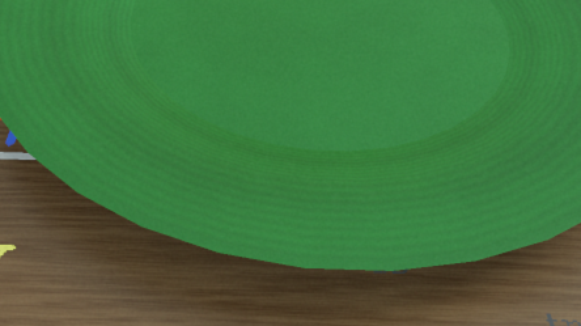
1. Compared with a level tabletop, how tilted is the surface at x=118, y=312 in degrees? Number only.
0
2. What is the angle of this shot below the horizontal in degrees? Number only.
46
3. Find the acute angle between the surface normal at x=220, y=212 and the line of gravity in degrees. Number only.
10
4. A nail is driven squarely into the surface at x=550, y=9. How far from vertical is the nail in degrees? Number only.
17
